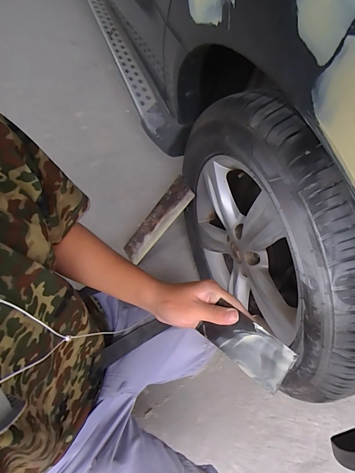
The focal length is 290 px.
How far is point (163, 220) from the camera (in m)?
0.935
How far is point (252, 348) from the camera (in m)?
0.366
